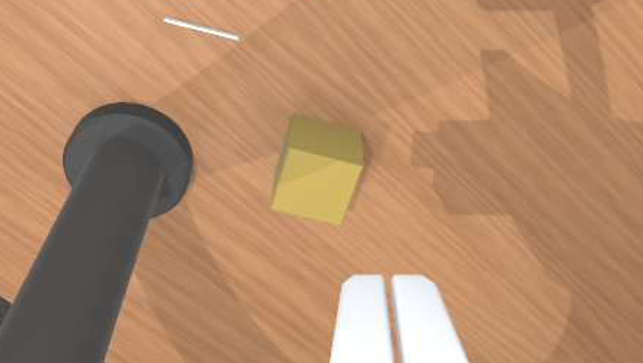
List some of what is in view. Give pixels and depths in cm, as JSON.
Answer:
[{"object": "block", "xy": [317, 169], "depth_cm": 50.5}]

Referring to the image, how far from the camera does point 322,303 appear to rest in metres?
0.637

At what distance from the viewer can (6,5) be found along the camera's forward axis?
0.497 meters

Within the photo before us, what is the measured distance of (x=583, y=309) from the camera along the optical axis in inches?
25.04

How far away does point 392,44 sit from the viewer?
50.9cm

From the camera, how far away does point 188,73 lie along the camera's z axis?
0.523 metres

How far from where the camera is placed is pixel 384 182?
1.872ft

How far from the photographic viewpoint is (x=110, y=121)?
522 millimetres

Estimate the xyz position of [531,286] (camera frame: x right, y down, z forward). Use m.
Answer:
(0.167, 0.083, 0.623)

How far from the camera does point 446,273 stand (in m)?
0.617
